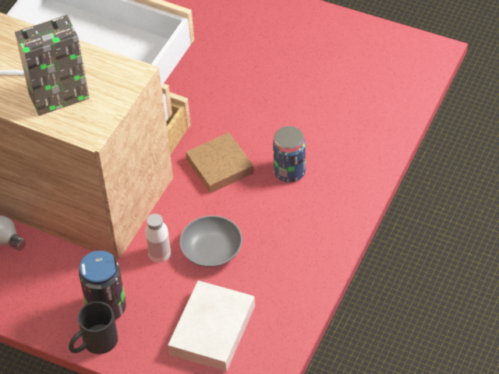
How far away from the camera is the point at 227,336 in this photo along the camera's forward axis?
2877 mm

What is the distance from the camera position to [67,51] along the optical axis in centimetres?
274.0

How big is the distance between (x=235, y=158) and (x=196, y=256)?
241 millimetres

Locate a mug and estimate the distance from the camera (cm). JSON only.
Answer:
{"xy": [96, 329], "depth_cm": 293.6}

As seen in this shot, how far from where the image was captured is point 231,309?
114.74 inches

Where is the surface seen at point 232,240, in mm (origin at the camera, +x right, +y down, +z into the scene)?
(-33, 105, 3044)

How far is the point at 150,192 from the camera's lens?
120.91 inches

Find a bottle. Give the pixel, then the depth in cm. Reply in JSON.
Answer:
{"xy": [157, 238], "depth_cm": 296.9}

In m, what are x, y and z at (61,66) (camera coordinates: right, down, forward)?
(-0.337, -0.215, 2.762)

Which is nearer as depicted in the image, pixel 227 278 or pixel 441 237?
pixel 227 278

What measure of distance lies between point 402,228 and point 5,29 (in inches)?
49.45

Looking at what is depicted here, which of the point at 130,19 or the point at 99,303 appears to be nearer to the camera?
the point at 99,303

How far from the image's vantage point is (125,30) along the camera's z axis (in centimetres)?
310.3

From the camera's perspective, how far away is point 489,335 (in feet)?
11.837

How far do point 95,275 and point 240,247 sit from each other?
0.314 metres

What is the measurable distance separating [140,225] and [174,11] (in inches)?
16.98

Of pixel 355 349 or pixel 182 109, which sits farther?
pixel 355 349

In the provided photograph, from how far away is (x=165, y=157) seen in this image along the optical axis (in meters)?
3.084

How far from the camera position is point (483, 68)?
13.531 feet
